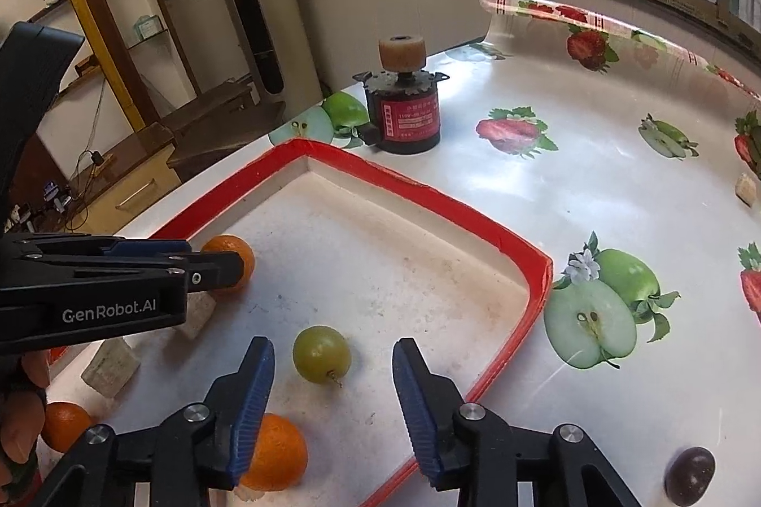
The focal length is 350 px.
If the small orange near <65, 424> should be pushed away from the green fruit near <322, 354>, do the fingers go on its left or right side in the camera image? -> Right
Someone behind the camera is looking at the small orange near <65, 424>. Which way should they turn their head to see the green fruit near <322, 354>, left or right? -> Right
